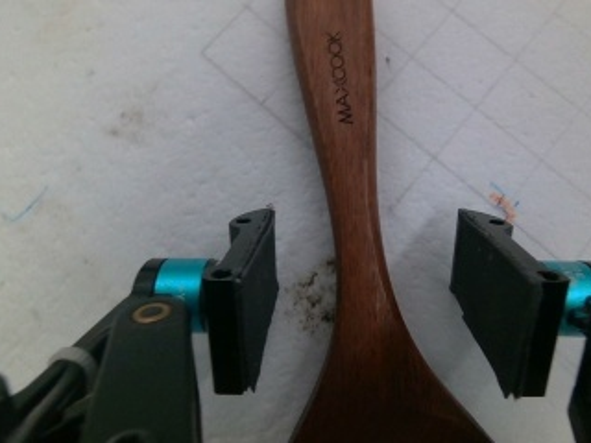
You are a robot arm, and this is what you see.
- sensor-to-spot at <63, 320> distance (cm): 11.2
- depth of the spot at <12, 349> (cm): 11.2
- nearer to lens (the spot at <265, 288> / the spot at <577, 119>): spot at <265, 288>
